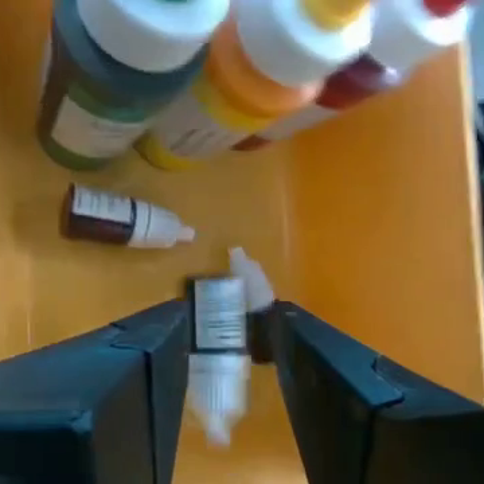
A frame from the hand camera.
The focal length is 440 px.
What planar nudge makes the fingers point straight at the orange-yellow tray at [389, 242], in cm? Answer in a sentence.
I'd say 5.9 centimetres right and 0.0 centimetres up.
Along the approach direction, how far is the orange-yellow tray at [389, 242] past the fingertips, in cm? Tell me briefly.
About 5.2 centimetres, forward only.
